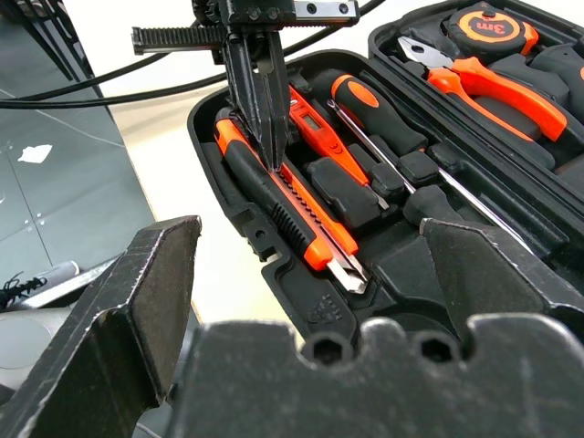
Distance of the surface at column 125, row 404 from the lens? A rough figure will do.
Approx. 61 millimeters.
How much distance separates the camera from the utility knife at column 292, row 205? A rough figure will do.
Approx. 193 millimeters.
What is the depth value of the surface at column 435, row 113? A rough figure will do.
Approx. 226 millimeters.
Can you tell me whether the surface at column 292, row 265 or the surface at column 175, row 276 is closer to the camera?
The surface at column 175, row 276.
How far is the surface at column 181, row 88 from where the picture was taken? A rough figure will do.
Approx. 289 millimeters.
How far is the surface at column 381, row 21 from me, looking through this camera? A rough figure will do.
Approx. 332 millimeters.
